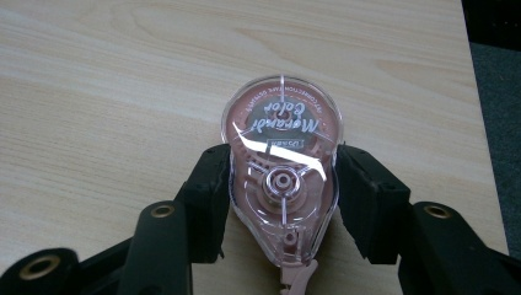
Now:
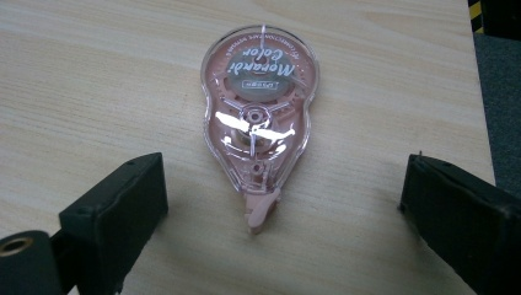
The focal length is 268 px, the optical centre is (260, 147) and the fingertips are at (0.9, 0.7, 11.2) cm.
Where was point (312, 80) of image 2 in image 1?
[335, 134]
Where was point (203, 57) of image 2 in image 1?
[223, 111]
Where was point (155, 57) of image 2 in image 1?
[175, 110]
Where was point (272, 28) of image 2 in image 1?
[291, 79]
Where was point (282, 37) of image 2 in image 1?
[302, 89]
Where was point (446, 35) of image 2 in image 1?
[453, 85]
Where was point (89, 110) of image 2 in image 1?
[113, 170]
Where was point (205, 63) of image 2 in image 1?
[226, 118]
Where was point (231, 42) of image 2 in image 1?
[251, 96]
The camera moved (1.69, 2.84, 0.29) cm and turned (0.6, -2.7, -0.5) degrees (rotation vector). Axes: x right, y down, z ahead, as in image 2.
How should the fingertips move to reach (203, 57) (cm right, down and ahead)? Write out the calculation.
Match in image 1: (223, 111)
Lens distortion: small
With the camera's turn undone = (223, 111) rotated by (-0.6, 2.7, 0.5) degrees = (236, 114)
Disparity in y = 114 - 57 = 57 px
Pixels from centre = 114 - 147 = -33 px
Depth = (focal length × move down - pixels from centre × move ahead) / disparity = (268 × 2.84 - (-33) × 0.29) / 57 = (761.12 - (-9.57)) / 57 = 770.69 / 57 = 13.5 cm
Right of the camera = (x - centre x) × depth / focal length = (203 - 260) × 13.5 / 268 = -2.9 cm
Down from the camera = (y - centre y) × depth / focal length = (57 - 147) × 13.5 / 268 = -4.5 cm
Offset = (right, down, depth) - fingertips = (-2.9, -4.5, 13.5) - (0.9, 0.7, 11.2) = (-3.8, -5.2, 2.3) cm
Between the fingers? no
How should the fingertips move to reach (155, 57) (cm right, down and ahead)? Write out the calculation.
Match in image 1: (175, 110)
Lens distortion: small
With the camera's turn undone = (175, 110) rotated by (-0.6, 2.7, 0.5) degrees = (189, 113)
Disparity in y = 113 - 57 = 56 px
Pixels from centre = 113 - 147 = -34 px
Depth = (focal length × move down - pixels from centre × move ahead) / disparity = (268 × 2.84 - (-34) × 0.29) / 56 = (761.12 - (-9.86)) / 56 = 770.98 / 56 = 13.8 cm
Right of the camera = (x - centre x) × depth / focal length = (155 - 260) × 13.8 / 268 = -5.4 cm
Down from the camera = (y - centre y) × depth / focal length = (57 - 147) × 13.8 / 268 = -4.6 cm
Offset = (right, down, depth) - fingertips = (-5.4, -4.6, 13.8) - (0.9, 0.7, 11.2) = (-6.3, -5.3, 2.6) cm
Between the fingers? no
